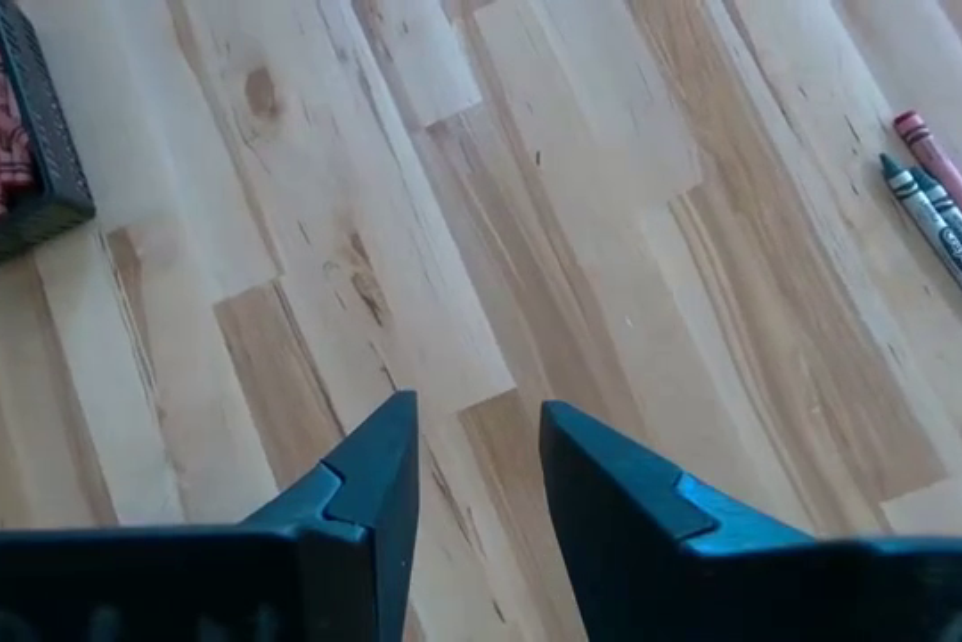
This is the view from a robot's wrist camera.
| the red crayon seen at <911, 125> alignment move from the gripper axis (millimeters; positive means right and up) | [214, 47] |
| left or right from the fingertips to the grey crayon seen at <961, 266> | right |
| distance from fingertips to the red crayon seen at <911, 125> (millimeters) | 292 |
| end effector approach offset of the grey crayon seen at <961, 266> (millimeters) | 160 |
